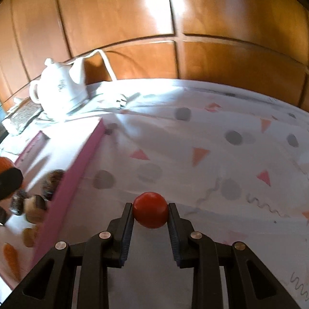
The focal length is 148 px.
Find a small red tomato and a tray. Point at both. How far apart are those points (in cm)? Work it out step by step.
Small red tomato: at (150, 213), depth ≈ 10.9 cm
Tray: at (81, 165), depth ≈ 18.8 cm
Difference in the image plane ≈ 10.3 cm
Depth difference = 18.8 - 10.9 = 7.9 cm
Straight-line distance = sqrt(difference in the image plane^2 + depth difference^2) = sqrt(10.3^2 + 7.9^2) = 13.0 cm
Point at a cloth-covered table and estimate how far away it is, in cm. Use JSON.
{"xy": [237, 156], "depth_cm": 19.1}
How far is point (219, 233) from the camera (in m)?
0.13
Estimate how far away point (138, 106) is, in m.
0.31
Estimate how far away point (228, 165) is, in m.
0.18
